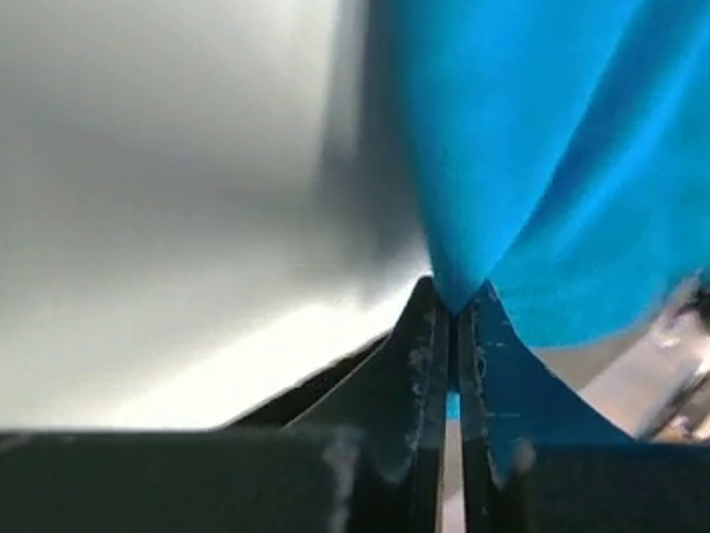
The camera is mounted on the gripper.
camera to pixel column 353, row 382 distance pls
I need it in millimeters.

About 95mm

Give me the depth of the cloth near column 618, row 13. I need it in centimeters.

About 14.4cm

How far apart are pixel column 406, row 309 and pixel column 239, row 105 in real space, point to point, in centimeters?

About 4.3cm

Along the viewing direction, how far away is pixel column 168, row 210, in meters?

About 0.104m

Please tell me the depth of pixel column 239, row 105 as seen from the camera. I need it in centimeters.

About 9.8cm

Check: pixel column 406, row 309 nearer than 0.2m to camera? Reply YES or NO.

YES

